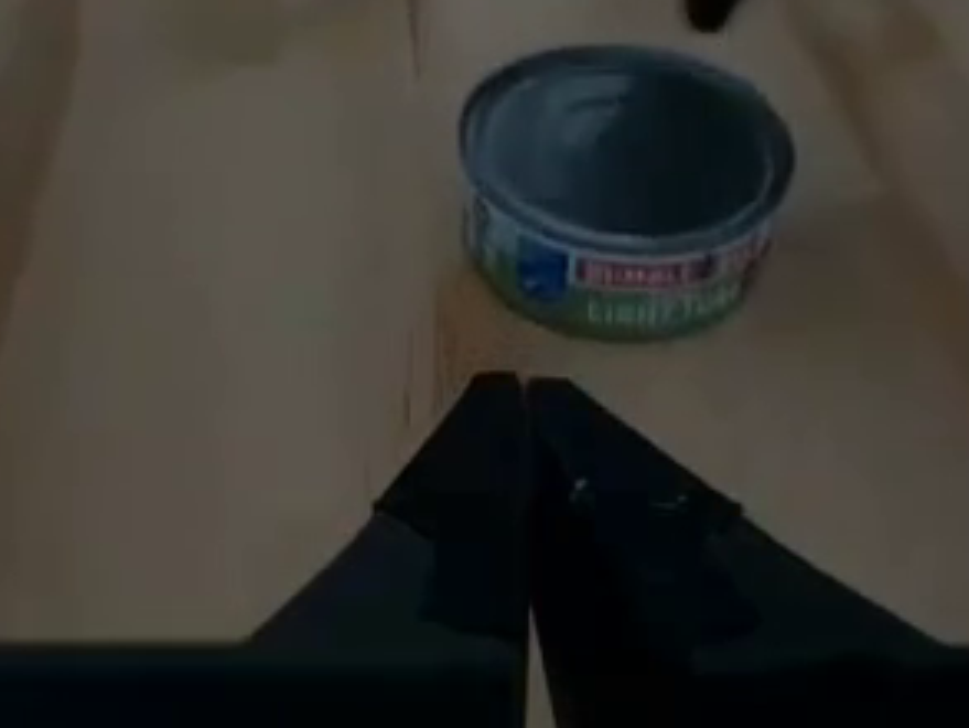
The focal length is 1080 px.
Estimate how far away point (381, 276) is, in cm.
28.3
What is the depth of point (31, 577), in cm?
21.9
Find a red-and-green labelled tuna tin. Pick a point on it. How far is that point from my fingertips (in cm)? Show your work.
Where the fingertips would meet: pixel (542, 435), depth: about 11.0 cm
Red-and-green labelled tuna tin: pixel (623, 150), depth: about 27.8 cm
Forward = object depth - fingertip depth = 27.8 - 11.0 = 16.8 cm
Right of the fingertips: about 3.6 cm
Down from the fingertips: about -4.4 cm
Total distance = sqrt(forward^2 + right^2 + down^2) = sqrt(16.8^2 + 3.6^2 + (-4.4)^2) = 17.7 cm
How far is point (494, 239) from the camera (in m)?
0.267
